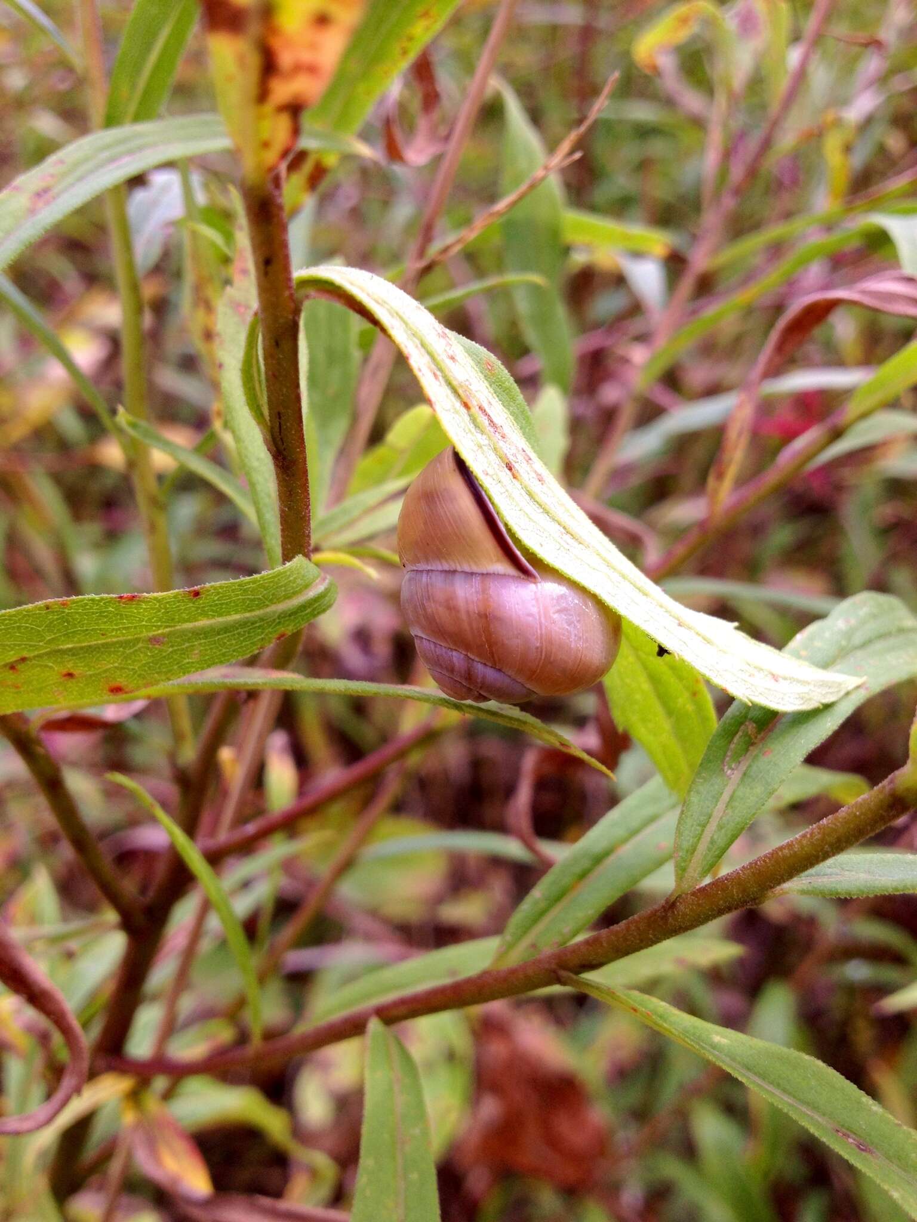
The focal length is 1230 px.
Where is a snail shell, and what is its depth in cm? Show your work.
Position in the image: (493, 599)
Edges: (408, 491), (569, 692)
Size in pixels = √((569 - 408)² + (692 - 491)²) = 258 px
Real size ≈ 2.0 cm
Depth = focal length · real size / size in pixels = 1230 · 2.0 / 258 = 9.5 cm
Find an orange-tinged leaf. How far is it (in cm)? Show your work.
Position in the image: (165, 1149)
Edges: (129, 1096), (202, 1200)
Size in pixels = √((202 - 129)² + (1200 - 1096)²) = 127 px
Real size ≈ 1.5 cm
Depth = focal length · real size / size in pixels = 1230 · 1.5 / 127 = 14.5 cm
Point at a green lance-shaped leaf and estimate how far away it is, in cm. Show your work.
Position in the image: (556, 511)
Edges: (322, 267), (811, 706)
Size in pixels = √((811 - 322)² + (706 - 267)²) = 657 px
Real size ≈ 4.5 cm
Depth = focal length · real size / size in pixels = 1230 · 4.5 / 657 = 8.4 cm
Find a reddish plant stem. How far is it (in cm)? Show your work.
Position in the image: (148, 935)
Edges: (57, 1195), (229, 693)
Size in pixels = √((229 - 57)² + (1195 - 693)²) = 531 px
Real size ≈ 5.8 cm
Depth = focal length · real size / size in pixels = 1230 · 5.8 / 531 = 13.4 cm
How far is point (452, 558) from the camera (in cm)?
9.5
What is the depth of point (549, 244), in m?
0.172
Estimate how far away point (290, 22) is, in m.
0.068
